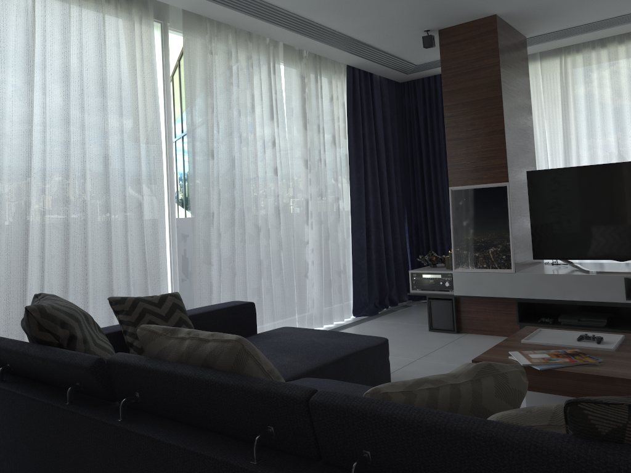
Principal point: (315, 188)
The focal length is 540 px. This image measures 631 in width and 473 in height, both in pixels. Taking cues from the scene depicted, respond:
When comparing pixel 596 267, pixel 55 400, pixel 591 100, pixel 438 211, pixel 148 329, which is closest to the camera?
pixel 148 329

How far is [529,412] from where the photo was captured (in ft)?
3.54

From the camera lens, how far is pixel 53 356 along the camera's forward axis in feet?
6.08

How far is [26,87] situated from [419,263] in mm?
4553

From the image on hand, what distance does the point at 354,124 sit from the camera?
5666mm

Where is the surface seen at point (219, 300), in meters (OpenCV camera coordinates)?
(-0.71, 0.83, 4.01)

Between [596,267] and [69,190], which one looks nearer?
[69,190]

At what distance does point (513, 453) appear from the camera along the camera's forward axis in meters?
0.95

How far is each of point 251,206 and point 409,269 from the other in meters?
2.64

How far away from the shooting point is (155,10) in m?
3.92

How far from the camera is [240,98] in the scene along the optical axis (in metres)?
4.35

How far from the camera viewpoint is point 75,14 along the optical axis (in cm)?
337

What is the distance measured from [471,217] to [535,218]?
19.1 inches

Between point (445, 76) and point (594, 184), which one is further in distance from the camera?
point (445, 76)

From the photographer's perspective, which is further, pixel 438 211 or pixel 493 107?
pixel 438 211

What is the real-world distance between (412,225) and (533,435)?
5399mm

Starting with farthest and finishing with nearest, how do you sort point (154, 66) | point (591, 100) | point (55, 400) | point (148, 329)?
point (591, 100) > point (154, 66) > point (55, 400) > point (148, 329)

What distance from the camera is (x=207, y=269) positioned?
12.9ft

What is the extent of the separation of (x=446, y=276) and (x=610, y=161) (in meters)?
2.06

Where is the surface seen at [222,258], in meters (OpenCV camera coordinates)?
(-0.70, 0.53, 4.13)

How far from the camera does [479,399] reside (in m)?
1.22

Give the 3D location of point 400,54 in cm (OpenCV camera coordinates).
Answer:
(82, -130, 529)

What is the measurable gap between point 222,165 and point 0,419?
2449mm
